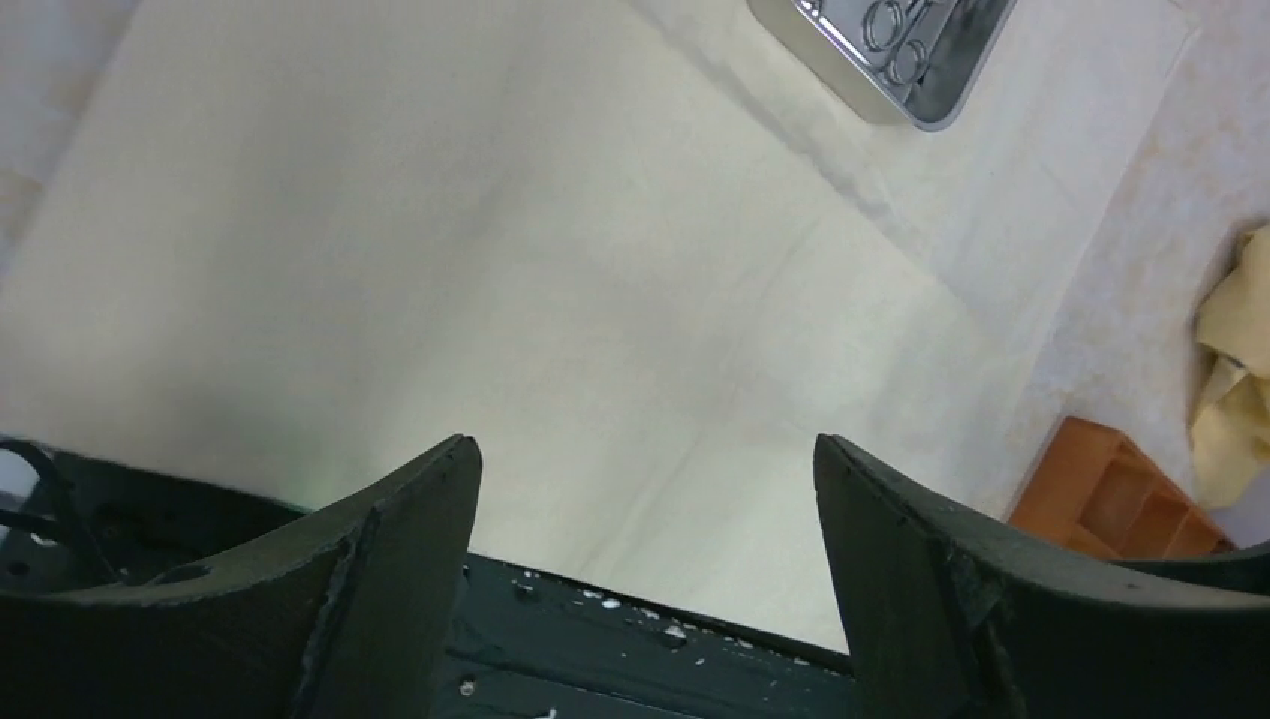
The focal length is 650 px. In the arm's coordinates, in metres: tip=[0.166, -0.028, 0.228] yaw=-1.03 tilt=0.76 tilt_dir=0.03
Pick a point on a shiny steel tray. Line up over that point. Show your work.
Shiny steel tray: at (893, 51)
Going straight down, the gripper lands at: (470, 313)
Gap right in the picture ≈ 0.273 m
Gap up in the picture ≈ 0.154 m
Picture right, in the arm's axes = (cos(yaw), sin(yaw)) = (cos(-1.03), sin(-1.03)) = (0.515, -0.857)
Picture up, in the arm's axes = (-sin(yaw), cos(yaw)) = (0.857, 0.515)
Move = gap right × picture right + gap up × picture up = 0.273 × (0.515, -0.857) + 0.154 × (0.857, 0.515) = (0.273, -0.155) m
New position = tip + move = (0.166, -0.028) + (0.273, -0.155) = (0.439, -0.183) m
Distance to move = √(0.273² + (-0.155)²) = 0.314 m
Lined up already (within 0.02 m)? 0.314 ≥ 0.02, so no
